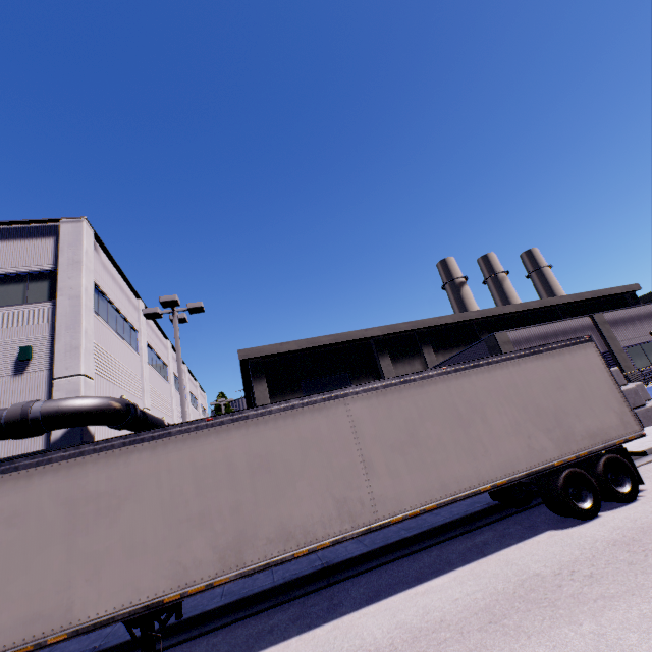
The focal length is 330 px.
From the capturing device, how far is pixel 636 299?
34.7 metres

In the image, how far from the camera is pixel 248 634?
249 inches

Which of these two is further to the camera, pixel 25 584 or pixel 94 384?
pixel 94 384

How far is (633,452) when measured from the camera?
865 centimetres

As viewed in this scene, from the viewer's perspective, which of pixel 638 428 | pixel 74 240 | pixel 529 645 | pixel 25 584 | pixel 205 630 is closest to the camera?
pixel 529 645

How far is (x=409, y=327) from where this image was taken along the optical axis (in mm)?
27266

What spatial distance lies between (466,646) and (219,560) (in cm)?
399

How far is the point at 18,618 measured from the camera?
16.3 feet

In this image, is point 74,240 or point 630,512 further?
point 74,240

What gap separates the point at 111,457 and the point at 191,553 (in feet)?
7.33

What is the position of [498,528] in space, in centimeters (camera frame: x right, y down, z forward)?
(439, 515, 830)

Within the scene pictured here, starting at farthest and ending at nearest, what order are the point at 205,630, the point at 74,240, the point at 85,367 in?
the point at 74,240 → the point at 85,367 → the point at 205,630

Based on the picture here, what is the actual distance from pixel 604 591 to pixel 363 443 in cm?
420

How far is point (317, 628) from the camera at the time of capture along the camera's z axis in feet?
19.3

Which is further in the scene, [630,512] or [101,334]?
[101,334]

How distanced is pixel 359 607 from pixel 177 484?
4167 millimetres

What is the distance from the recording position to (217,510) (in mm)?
5988

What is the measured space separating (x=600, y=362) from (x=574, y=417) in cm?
209

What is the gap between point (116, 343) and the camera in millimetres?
17047

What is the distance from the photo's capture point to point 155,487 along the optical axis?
19.5ft

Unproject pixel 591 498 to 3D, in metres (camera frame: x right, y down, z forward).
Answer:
(6.12, 3.98, 7.52)

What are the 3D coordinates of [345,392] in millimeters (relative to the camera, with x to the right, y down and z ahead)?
(446, 1497, 7312)

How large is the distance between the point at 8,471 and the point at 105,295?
13.1 m
